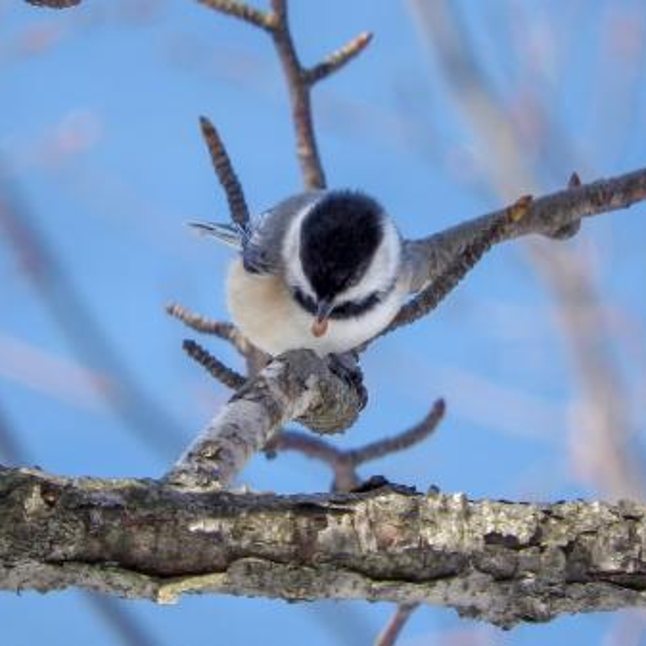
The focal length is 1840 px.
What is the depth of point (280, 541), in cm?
43.9
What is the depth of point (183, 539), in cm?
43.7
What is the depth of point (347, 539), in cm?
44.1
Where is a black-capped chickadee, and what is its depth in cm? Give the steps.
Position in the image: (315, 273)
Opposite edges: (227, 288), (409, 257)
Size in the image = sqrt((409 - 227)**2 + (288 - 257)**2) = 185 px
Actual size ~ 6.7 cm
Depth = focal length * actual size / size in the image = 1840 * 6.7 / 185 = 66.6 cm
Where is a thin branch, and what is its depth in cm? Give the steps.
Position in the image: (355, 455)
Opposite edges: (269, 455), (436, 428)
Size in the image = sqrt((436 - 269)**2 + (455 - 428)**2) = 169 px
Actual size ~ 5.9 cm
Depth = focal length * actual size / size in the image = 1840 * 5.9 / 169 = 64.2 cm
